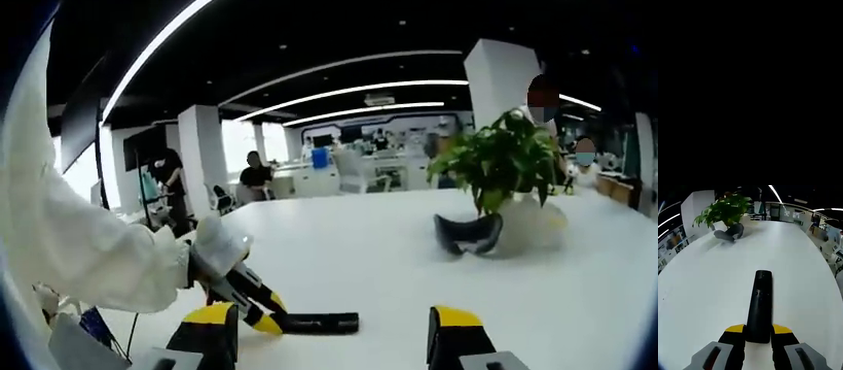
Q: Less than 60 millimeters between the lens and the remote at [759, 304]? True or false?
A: False.
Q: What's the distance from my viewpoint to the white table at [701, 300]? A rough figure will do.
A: ~158 millimeters.
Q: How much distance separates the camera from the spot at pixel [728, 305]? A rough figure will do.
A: ~145 millimeters.
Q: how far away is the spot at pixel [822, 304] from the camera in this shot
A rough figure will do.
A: ~114 millimeters.
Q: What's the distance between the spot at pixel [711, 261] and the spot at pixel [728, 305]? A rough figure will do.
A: ~200 millimeters.
